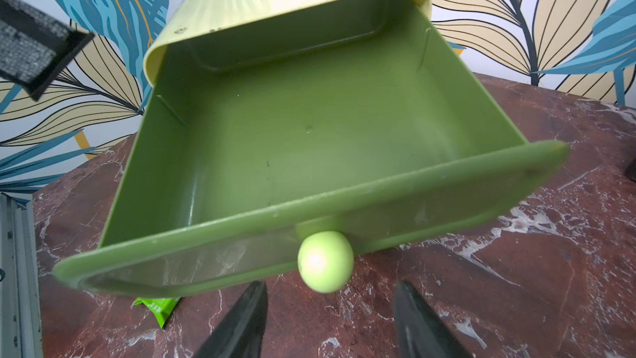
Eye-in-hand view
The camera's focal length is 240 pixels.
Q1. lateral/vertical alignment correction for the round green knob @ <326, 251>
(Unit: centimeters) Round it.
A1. 0 cm left, 2 cm up

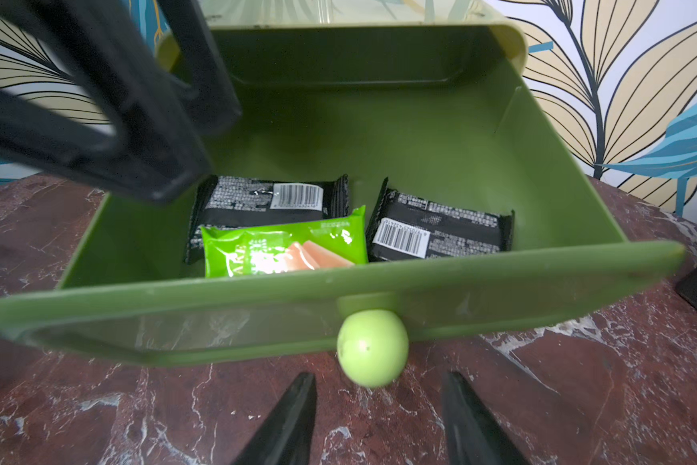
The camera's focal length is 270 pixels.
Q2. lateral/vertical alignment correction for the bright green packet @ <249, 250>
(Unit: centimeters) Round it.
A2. 6 cm left, 3 cm up

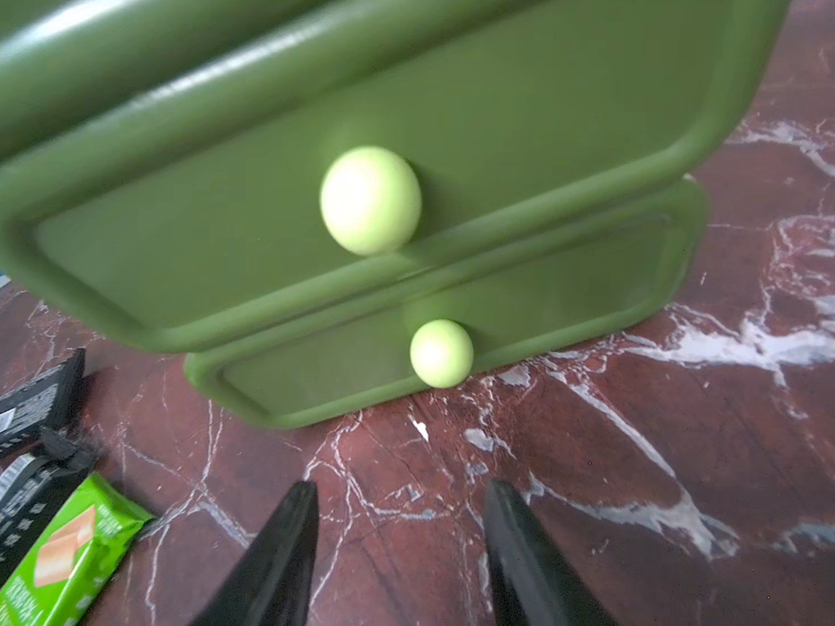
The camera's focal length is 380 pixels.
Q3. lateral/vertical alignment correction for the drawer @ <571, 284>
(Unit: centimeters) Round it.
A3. 6 cm right, 2 cm up

